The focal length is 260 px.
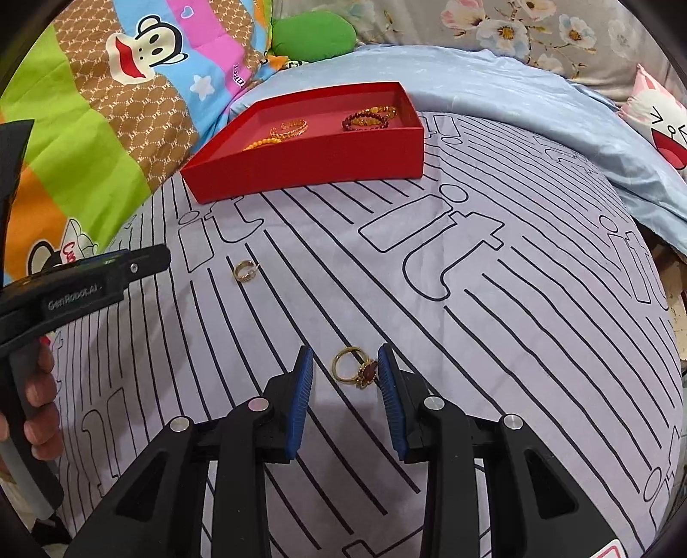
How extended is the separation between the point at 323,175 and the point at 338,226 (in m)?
0.064

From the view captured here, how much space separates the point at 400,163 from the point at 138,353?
266mm

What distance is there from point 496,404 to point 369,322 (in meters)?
0.083

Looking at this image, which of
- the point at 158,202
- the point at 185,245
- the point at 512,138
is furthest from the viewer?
the point at 158,202

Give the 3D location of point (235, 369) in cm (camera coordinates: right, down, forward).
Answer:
(-6.4, 4.7, 14.3)

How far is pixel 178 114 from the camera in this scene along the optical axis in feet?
1.060

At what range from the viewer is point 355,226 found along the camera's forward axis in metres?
0.192

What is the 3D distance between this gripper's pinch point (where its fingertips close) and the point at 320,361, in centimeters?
1.7

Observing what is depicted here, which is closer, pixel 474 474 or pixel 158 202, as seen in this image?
pixel 474 474

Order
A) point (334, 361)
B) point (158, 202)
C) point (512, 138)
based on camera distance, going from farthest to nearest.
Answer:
1. point (158, 202)
2. point (512, 138)
3. point (334, 361)

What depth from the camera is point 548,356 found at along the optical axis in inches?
4.49

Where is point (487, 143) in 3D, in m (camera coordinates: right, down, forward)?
(0.174, -0.177, 0.255)

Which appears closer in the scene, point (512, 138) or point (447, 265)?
point (447, 265)

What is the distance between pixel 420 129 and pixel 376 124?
165 mm

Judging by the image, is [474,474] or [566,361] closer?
[474,474]

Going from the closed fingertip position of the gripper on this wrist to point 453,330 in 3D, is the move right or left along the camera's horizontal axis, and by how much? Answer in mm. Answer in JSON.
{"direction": "right", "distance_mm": 58}

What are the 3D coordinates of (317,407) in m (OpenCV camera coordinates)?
(-0.014, 0.060, 0.125)

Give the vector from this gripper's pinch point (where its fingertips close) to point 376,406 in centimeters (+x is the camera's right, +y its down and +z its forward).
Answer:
(1.5, 2.1, -0.8)

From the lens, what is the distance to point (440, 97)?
1.018 ft

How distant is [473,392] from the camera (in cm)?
11.5

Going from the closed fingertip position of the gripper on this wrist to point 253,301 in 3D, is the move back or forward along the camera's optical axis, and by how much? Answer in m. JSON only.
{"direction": "forward", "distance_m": 0.040}

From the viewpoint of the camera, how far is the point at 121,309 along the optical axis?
0.617 ft

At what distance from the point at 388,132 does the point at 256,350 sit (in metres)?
0.186

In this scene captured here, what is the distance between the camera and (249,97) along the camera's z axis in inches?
17.14

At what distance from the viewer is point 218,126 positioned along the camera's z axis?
0.428 m

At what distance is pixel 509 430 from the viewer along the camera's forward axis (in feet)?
0.196

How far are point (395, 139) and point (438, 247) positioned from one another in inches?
3.82
